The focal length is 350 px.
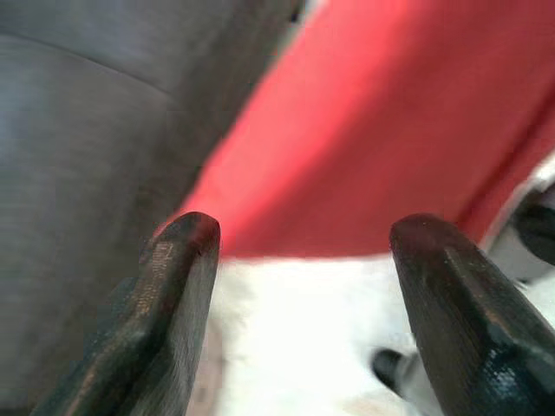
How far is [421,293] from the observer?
0.260 ft

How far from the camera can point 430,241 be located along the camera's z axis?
3.10 inches

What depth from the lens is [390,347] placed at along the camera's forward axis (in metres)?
0.59

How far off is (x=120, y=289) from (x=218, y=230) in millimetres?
42

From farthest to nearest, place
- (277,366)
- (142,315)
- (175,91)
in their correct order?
(277,366) → (175,91) → (142,315)

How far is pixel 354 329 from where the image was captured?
2.066ft

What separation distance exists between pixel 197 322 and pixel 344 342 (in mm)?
617

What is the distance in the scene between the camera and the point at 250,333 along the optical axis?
74.5 centimetres

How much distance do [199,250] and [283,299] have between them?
688mm

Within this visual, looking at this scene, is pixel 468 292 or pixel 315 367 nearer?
pixel 468 292

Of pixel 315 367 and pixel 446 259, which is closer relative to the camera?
pixel 446 259

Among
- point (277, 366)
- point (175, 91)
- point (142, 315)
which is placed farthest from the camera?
point (277, 366)

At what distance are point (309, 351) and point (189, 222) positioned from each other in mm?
644

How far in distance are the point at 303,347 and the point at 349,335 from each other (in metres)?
0.10

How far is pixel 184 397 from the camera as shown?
0.07 metres

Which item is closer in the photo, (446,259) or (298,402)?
(446,259)

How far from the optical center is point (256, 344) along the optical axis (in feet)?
2.41

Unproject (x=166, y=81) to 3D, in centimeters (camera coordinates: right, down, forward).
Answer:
(-18.6, -20.2, 56.7)

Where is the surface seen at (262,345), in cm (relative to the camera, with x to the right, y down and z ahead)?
(-4.0, 28.7, 73.1)

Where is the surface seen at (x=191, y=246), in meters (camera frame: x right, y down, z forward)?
(-0.019, 0.008, 0.075)

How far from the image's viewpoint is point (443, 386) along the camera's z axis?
2.84 inches

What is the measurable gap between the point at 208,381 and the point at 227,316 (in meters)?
0.13

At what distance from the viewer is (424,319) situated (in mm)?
79
